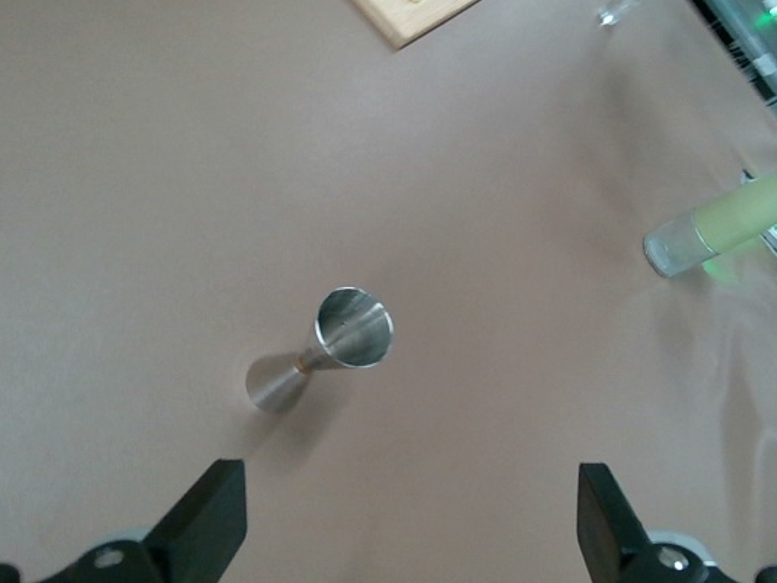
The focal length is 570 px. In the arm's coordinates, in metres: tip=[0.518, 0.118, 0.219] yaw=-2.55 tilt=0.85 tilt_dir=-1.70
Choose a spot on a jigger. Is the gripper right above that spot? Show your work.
Jigger: pixel (352, 330)
Where the gripper would land: (198, 525)
Error right in the picture ≈ 0.040 m
Error up in the picture ≈ 0.097 m
Picture right, in the arm's axes = (cos(yaw), sin(yaw)) = (cos(-2.55), sin(-2.55)) = (-0.830, -0.558)
Picture up, in the arm's axes = (-sin(yaw), cos(yaw)) = (0.558, -0.830)
Move = error right × picture right + error up × picture up = 0.040 × (-0.830, -0.558) + 0.097 × (0.558, -0.830) = (0.021, -0.103) m
Target = tip + move = (0.518, 0.118) + (0.021, -0.103) = (0.539, 0.015) m
Distance to move = √(0.021² + (-0.103)²) = 0.105 m
Lined up (within 0.02 m)? 0.105 ≥ 0.02, so no
